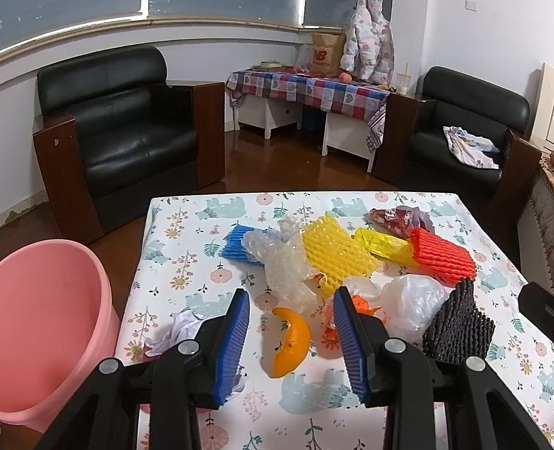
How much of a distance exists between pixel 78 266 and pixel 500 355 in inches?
18.63

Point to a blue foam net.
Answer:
[239, 243]

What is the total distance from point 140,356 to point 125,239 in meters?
1.040

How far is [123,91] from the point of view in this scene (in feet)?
4.099

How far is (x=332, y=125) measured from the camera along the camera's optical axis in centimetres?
171.3

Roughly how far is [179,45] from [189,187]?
1.102 metres

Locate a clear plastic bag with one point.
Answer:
(288, 268)

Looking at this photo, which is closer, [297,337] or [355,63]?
[297,337]

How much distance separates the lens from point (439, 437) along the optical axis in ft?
0.449

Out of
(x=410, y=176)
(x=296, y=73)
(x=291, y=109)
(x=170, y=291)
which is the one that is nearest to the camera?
(x=170, y=291)

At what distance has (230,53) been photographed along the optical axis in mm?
1868

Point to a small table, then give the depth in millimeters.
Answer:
(188, 218), 357 millimeters

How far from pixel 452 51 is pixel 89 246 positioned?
2.528 meters

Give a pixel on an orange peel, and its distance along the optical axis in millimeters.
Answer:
[290, 343], 197 millimeters

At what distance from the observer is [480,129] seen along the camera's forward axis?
4.353 ft

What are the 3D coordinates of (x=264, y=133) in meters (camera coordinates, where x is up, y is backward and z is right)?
(0.778, -2.251, -0.108)

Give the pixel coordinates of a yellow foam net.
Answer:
(337, 252)

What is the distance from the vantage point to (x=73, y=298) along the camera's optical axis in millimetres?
285

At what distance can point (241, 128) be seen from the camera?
2326 mm

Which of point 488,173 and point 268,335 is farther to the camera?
point 488,173

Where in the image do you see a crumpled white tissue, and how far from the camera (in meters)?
[181, 328], 0.184 meters

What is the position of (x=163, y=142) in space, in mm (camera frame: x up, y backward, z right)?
(360, -1101, -501)

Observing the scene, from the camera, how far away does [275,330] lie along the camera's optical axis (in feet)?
0.773
